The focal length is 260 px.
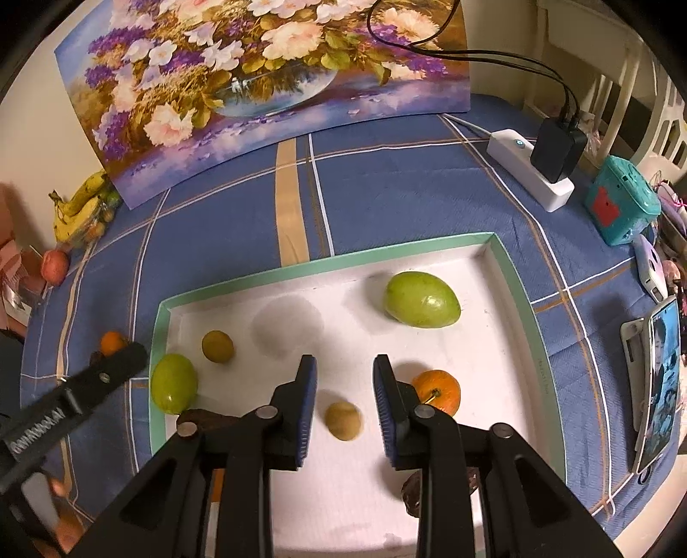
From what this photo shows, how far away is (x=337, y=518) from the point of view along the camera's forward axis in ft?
0.43

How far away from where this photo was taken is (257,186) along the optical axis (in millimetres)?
273

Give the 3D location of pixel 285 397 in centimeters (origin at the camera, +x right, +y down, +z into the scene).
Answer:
(-2.0, 3.6, 8.6)

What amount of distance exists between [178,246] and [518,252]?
0.35 m

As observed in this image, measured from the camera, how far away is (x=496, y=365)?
0.528 feet

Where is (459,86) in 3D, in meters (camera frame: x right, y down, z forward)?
(0.171, -0.302, 0.265)

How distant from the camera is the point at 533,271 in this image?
18.5cm

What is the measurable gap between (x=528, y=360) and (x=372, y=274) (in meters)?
0.14

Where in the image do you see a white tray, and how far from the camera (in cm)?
(506,343), 16.6 cm

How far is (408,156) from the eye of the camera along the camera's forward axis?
0.26 meters

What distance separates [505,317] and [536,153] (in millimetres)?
185

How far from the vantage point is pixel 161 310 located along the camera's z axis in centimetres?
19.3

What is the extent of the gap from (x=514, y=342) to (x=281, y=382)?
176 millimetres

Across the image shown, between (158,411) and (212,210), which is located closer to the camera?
(158,411)

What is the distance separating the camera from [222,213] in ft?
0.87

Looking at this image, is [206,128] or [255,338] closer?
[255,338]

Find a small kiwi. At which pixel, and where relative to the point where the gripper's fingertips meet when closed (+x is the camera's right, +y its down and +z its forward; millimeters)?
[343,420], offset (0, 40, 18)

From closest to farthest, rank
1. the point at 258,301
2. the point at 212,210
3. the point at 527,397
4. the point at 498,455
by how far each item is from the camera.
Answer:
the point at 498,455
the point at 527,397
the point at 258,301
the point at 212,210

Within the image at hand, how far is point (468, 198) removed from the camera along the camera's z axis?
225mm
